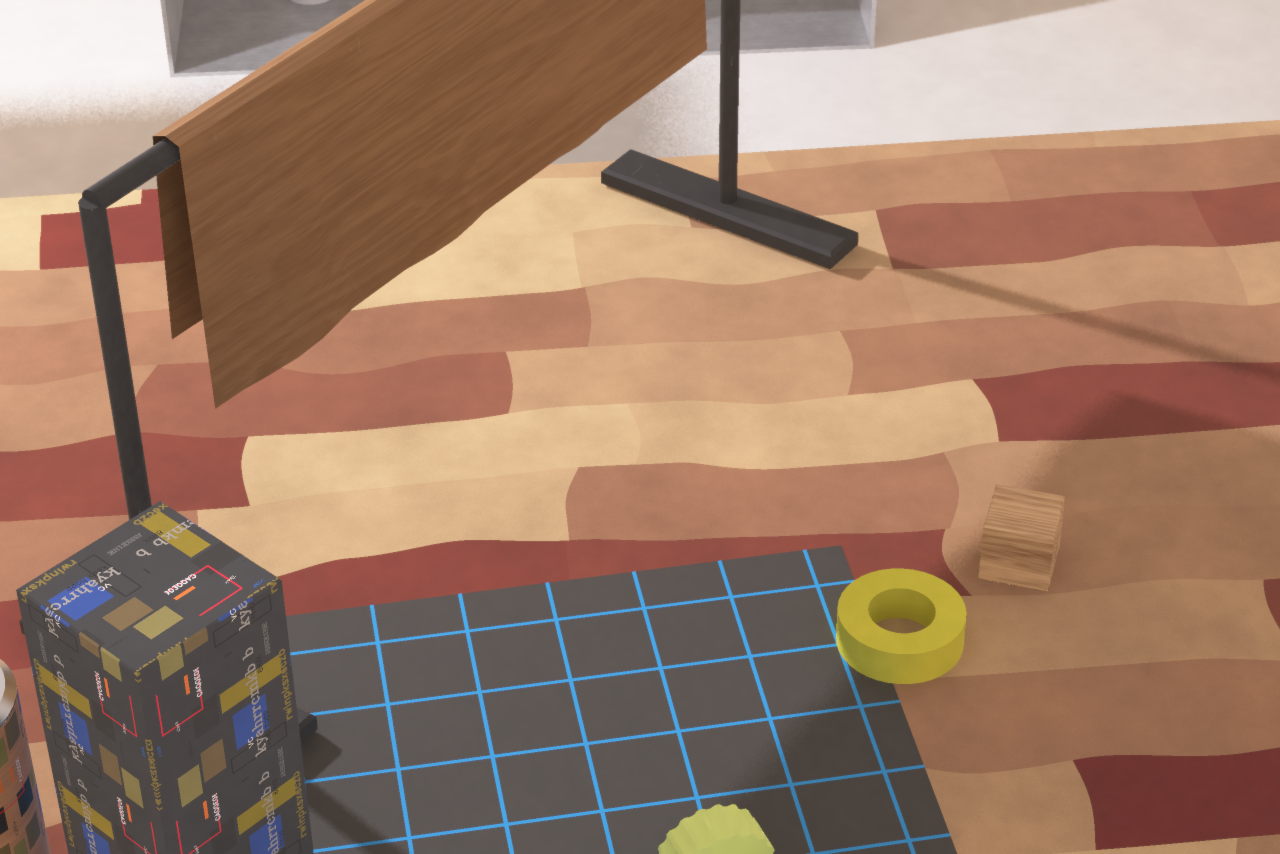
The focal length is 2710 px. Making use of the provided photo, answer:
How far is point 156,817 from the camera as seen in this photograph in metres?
1.019

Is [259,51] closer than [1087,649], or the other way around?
[1087,649]

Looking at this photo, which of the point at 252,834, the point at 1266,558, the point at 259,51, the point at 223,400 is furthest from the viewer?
the point at 259,51

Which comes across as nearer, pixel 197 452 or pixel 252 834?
pixel 252 834

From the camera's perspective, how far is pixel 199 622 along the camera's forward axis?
993 millimetres

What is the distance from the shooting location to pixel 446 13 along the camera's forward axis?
4.127 feet

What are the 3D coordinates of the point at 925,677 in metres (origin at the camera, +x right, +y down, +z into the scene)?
(0.134, 0.118, 1.270)

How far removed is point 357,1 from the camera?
3.257 m

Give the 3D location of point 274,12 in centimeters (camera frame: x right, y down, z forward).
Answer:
(-43.7, -49.6, 323.7)

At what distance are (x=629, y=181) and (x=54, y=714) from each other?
65.0cm

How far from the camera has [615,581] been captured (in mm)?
1330

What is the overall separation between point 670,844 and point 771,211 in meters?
0.525

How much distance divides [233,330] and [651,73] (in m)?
0.322

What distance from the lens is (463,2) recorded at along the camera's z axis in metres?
1.266

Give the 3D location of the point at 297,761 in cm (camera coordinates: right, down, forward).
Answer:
(-13.5, 13.2, 106.8)

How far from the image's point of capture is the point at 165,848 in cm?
102.7

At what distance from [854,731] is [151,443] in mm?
416

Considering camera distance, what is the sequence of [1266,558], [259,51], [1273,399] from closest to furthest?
[1266,558]
[1273,399]
[259,51]

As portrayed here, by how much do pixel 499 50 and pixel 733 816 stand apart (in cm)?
39.5

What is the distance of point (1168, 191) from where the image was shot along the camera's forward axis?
160.3cm

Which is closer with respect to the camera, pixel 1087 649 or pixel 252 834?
pixel 252 834

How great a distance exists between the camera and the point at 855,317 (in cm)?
150.4

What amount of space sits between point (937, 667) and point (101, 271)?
1.410 ft
